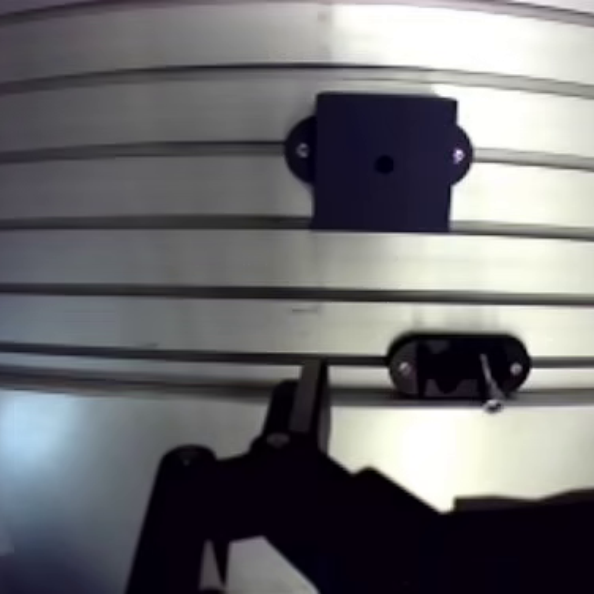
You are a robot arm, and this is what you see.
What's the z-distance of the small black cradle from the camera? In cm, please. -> 42.4 cm
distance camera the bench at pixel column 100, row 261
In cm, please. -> 39.9 cm
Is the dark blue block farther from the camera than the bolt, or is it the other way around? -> the bolt
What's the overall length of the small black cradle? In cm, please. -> 10.5 cm
